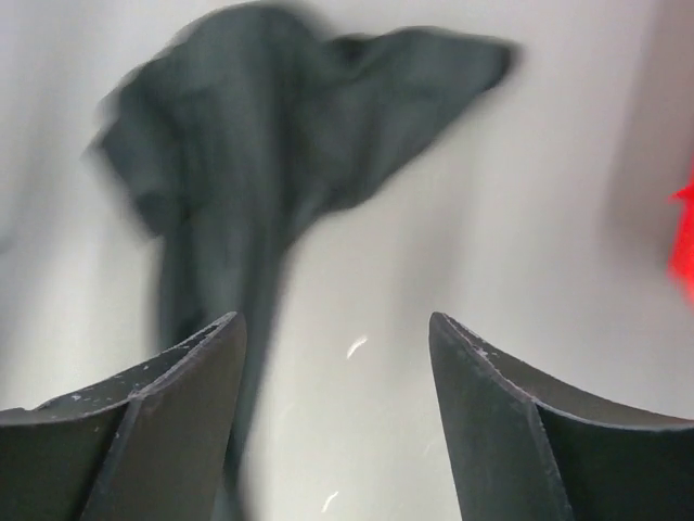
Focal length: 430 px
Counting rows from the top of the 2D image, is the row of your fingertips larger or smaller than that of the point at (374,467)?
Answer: smaller
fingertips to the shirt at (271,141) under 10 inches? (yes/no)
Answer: yes
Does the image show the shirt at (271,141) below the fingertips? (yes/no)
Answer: no
